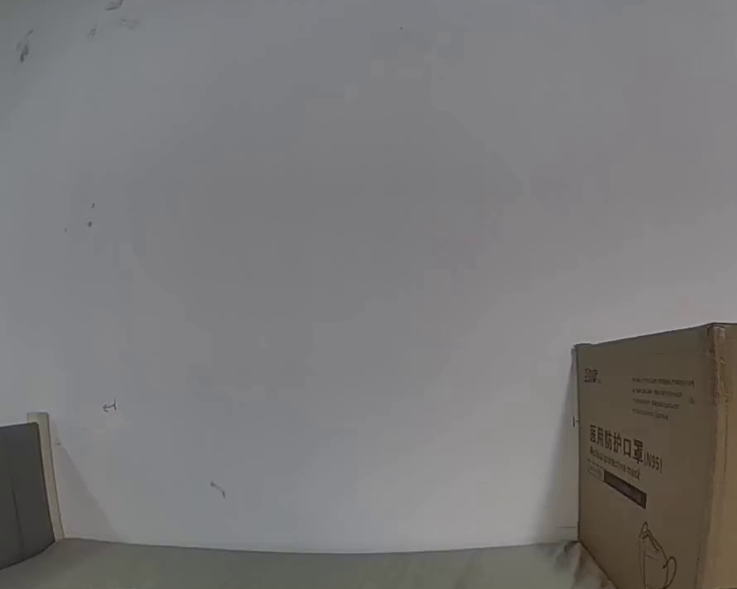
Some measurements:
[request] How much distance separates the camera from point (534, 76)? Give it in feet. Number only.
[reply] 4.0
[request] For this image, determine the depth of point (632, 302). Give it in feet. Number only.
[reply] 3.6
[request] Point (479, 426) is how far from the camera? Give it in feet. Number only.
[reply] 3.5
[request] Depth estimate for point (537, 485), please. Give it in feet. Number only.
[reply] 3.4
